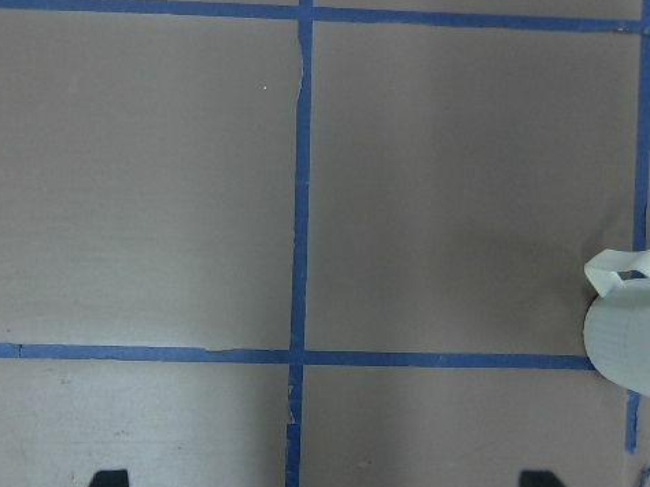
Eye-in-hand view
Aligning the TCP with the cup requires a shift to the right.
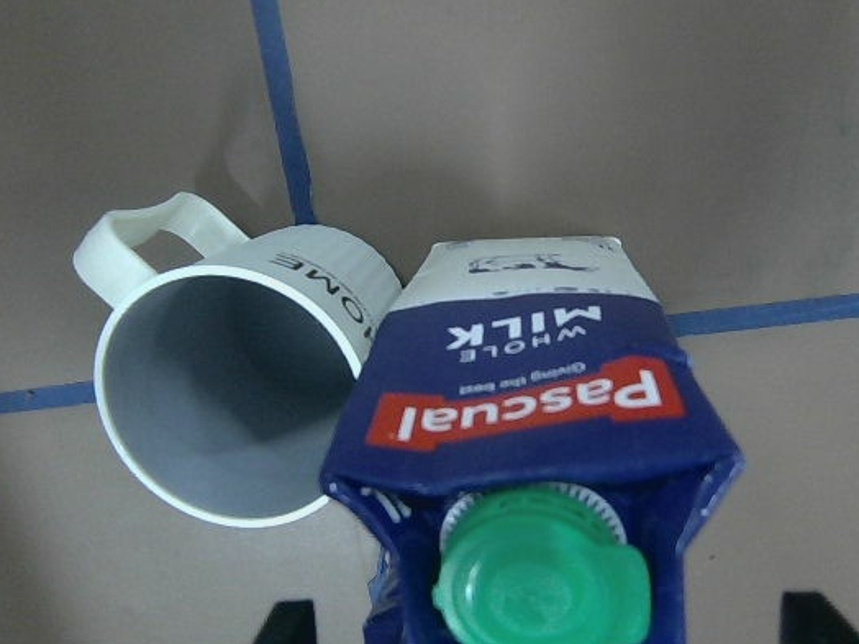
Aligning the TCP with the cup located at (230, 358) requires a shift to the left.
